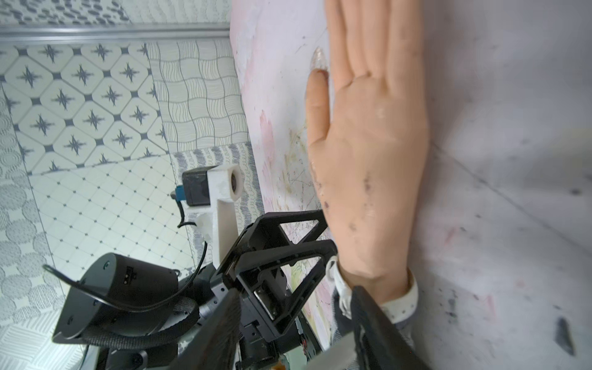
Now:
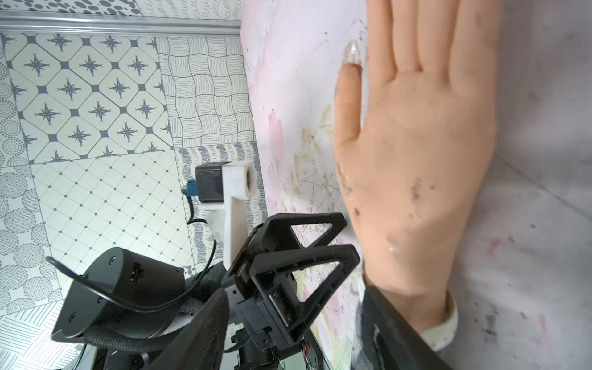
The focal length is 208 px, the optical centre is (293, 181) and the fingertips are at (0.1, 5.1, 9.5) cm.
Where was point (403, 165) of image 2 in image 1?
[358, 161]
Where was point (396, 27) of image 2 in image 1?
[349, 36]
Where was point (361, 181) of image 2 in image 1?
[328, 177]
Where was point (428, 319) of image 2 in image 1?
[391, 297]
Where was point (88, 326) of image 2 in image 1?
[85, 327]
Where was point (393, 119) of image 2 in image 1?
[349, 120]
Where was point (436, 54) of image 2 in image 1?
[377, 61]
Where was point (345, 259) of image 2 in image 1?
[325, 253]
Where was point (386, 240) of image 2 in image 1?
[349, 229]
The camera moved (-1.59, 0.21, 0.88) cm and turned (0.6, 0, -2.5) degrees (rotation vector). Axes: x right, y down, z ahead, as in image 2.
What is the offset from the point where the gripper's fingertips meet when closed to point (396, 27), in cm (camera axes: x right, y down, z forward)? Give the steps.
Match in image 1: (349, 36)
Lens distortion: small
With the camera's turn undone = (349, 36) rotated by (-0.6, 0, 2.5) degrees = (355, 42)
Shift in x = 355 - 396 = -41 px
Pixels from centre = 355 - 293 = 62 px
Depth = (focal length * move right - pixels from centre * move ahead) / shift = (208 * (-1.59) - 62 * 0.88) / (-41) = (-330.72 - 54.56) / (-41) = -385.28 / (-41) = 9.4 cm
Right of the camera: about 4.7 cm
Down from the camera: about -6.5 cm
Offset = (right, down, depth) - fingertips = (4.7, -6.5, 9.4) - (0.1, 5.1, 9.5) = (4.6, -11.6, -0.1) cm
Between the fingers? no
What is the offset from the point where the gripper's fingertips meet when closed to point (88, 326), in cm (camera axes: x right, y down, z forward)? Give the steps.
Match in image 1: (85, 327)
Lens distortion: small
With the camera's turn undone = (85, 327) rotated by (-0.6, 0, 2.5) degrees = (77, 321)
Shift in x = 77 - 88 = -11 px
Pixels from centre = 77 - 293 = -216 px
Depth = (focal length * move right - pixels from centre * move ahead) / shift = (208 * (-1.59) - (-216) * 0.88) / (-11) = (-330.72 - (-190.08)) / (-11) = -140.64 / (-11) = 12.8 cm
Right of the camera: about -12.7 cm
Down from the camera: about 8.4 cm
Offset = (right, down, depth) - fingertips = (-12.7, 8.4, 12.8) - (0.1, 5.1, 9.5) = (-12.8, 3.3, 3.3) cm
Between the fingers? no
